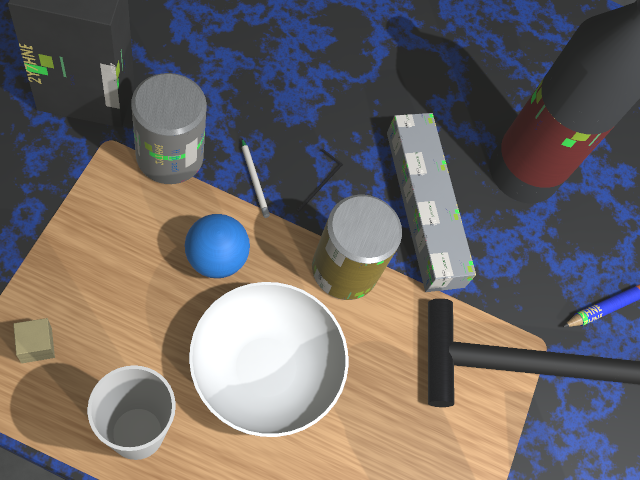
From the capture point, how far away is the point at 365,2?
3.459 feet

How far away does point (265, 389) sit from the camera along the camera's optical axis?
0.821 m

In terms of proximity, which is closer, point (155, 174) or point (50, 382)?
point (50, 382)

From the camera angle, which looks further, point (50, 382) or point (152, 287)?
point (152, 287)

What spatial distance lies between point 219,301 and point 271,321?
0.066 metres

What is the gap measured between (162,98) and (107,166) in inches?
4.99

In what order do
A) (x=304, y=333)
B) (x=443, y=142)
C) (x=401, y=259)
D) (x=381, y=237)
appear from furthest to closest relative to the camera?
(x=443, y=142)
(x=401, y=259)
(x=304, y=333)
(x=381, y=237)

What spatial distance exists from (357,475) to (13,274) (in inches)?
15.78

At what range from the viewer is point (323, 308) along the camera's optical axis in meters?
0.827

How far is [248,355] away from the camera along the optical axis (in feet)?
2.732

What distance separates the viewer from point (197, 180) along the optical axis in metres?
0.910

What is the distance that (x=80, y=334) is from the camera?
32.22 inches

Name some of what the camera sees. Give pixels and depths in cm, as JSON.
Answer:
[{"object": "hammer", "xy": [505, 359], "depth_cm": 85.3}, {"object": "cup", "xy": [132, 411], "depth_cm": 79.1}]

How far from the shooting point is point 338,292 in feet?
2.818

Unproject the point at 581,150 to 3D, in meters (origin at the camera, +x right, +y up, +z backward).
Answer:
(0.274, 0.094, -0.859)

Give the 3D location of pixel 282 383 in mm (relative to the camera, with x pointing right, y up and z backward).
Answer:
(-38, -145, -826)

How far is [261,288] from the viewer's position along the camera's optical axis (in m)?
0.831

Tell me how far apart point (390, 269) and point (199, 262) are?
0.705 ft
